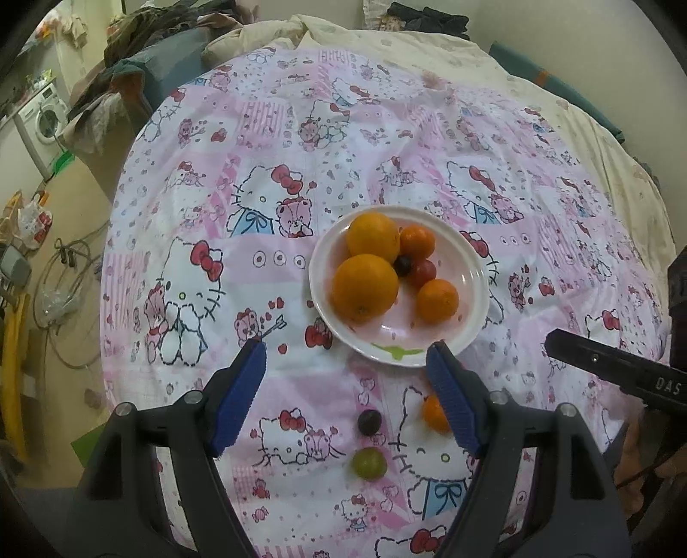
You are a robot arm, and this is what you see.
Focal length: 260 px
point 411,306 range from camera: 0.282 meters
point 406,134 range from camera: 0.412 meters
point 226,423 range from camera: 0.069 meters
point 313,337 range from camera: 0.247 meters
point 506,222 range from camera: 0.349 meters
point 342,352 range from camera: 0.245 meters
